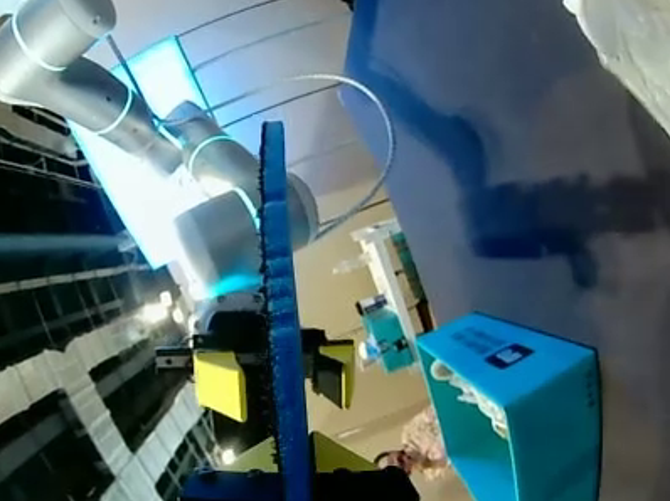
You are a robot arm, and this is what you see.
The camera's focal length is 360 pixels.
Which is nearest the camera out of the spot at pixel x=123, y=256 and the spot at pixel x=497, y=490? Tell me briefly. The spot at pixel x=497, y=490 is closest.
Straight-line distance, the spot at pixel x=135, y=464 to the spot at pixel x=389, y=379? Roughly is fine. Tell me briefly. I get 4.1 m.
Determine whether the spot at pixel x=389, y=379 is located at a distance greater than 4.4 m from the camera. nope
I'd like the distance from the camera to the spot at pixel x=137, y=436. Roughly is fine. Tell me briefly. The camera is 4.1 m from the spot at pixel x=137, y=436.
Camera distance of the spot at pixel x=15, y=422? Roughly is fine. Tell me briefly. It's 2.4 m away.
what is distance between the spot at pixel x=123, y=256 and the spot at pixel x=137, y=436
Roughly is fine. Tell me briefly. Straight line: 3.0 m.
